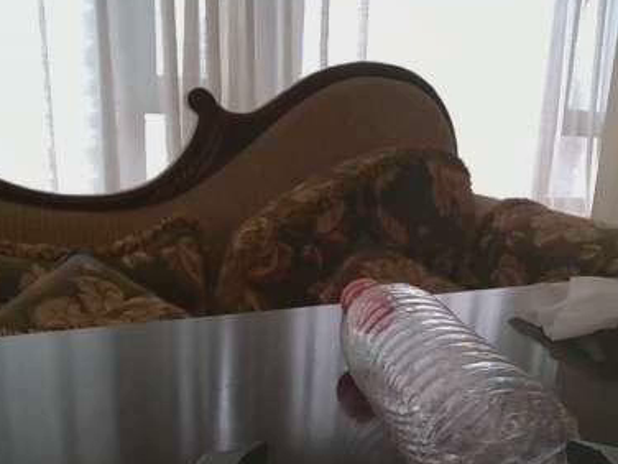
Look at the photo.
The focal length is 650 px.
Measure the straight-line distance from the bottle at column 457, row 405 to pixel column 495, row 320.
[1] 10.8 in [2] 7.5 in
1
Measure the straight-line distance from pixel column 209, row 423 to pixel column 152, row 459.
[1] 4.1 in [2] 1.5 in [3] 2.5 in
2
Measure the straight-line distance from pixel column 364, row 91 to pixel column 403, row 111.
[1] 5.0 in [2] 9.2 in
1
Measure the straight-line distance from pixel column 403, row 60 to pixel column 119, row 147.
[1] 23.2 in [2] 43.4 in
2
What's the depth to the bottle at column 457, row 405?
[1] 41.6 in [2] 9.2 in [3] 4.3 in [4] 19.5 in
2
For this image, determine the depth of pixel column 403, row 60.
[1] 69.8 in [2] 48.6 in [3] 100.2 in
3
